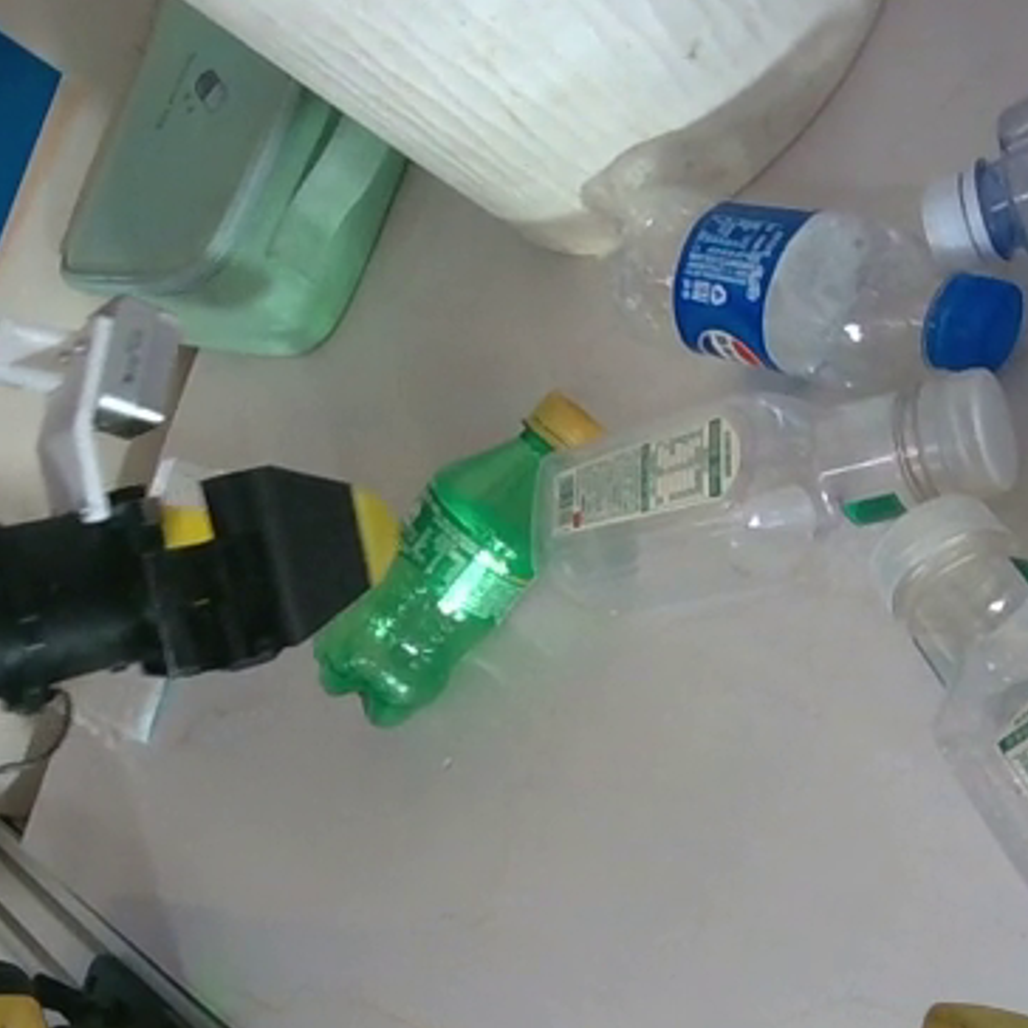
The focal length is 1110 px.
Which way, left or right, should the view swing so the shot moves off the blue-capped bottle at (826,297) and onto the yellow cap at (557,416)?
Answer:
left
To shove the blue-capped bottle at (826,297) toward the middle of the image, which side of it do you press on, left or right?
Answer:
right
